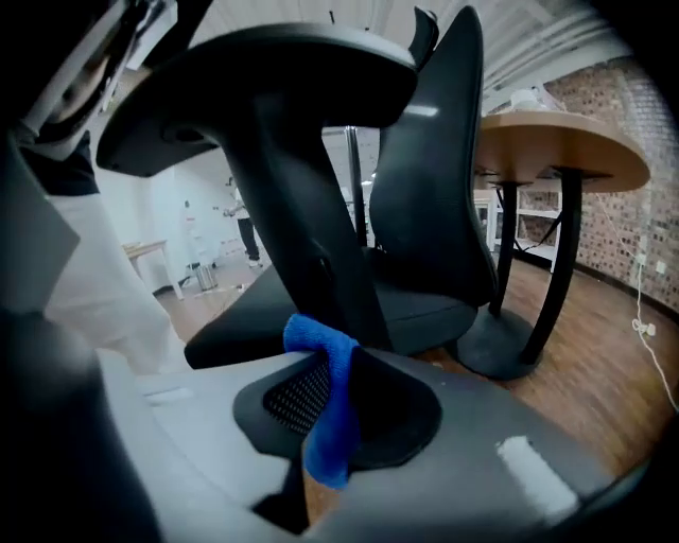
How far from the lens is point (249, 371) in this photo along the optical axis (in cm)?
6.4

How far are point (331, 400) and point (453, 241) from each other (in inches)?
11.52

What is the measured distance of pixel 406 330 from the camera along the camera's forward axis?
0.701 ft

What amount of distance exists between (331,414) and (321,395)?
0.069ft

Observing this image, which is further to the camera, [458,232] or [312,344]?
[458,232]

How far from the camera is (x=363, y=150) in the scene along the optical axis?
3.977 meters

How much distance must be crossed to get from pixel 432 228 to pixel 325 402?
1.048 ft

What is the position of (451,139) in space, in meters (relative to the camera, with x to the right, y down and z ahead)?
(0.196, -0.232, 0.204)

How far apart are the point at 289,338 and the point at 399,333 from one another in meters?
0.169

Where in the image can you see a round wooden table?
(551, 143)

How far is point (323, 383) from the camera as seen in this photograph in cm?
8.9

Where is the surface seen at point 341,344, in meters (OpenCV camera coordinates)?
(0.000, 0.048, 0.097)

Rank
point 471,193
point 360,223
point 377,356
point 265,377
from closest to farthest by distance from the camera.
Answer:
point 265,377, point 377,356, point 471,193, point 360,223

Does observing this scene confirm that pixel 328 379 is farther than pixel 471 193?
No

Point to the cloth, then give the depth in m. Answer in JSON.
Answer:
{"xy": [331, 408], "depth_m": 0.091}

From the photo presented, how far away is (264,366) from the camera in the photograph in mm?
71

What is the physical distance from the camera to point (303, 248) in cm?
11.6

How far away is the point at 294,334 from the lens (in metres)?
0.098

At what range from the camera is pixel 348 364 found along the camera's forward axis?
9.6 cm
